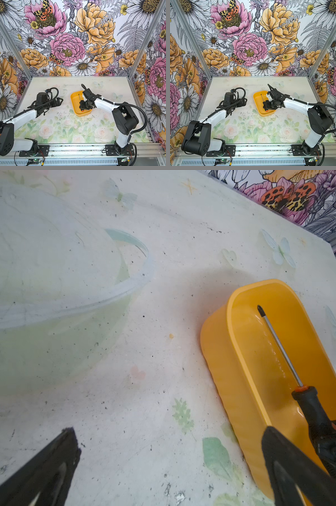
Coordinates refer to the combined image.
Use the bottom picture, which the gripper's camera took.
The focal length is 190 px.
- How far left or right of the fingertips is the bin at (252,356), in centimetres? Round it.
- Right: 12 cm.
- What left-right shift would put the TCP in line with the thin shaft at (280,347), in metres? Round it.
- Right: 0.16 m.
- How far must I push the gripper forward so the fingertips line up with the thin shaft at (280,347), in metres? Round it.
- Around 0.17 m.
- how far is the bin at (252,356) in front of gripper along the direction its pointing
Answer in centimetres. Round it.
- Around 18 cm.
